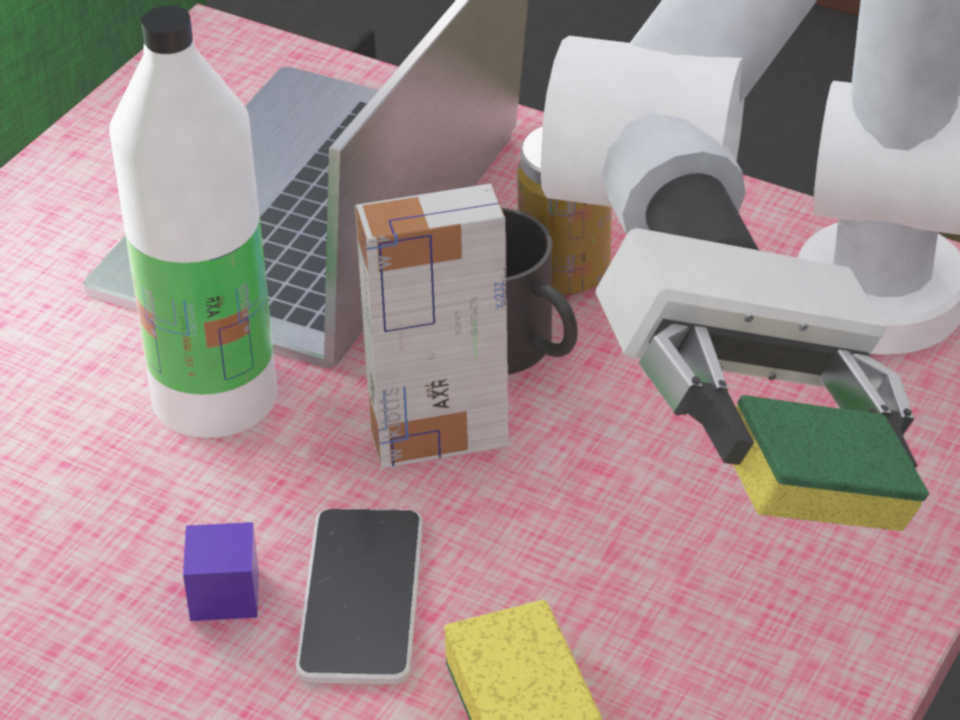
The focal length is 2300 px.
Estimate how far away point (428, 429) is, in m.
1.539
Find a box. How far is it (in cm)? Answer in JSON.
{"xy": [434, 323], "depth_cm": 147.9}
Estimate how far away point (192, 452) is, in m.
1.569
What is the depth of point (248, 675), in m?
1.419
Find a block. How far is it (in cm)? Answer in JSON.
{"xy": [221, 571], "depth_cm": 142.6}
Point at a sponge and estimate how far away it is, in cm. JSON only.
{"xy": [827, 465], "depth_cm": 109.8}
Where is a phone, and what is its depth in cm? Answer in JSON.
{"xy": [361, 597], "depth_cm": 145.5}
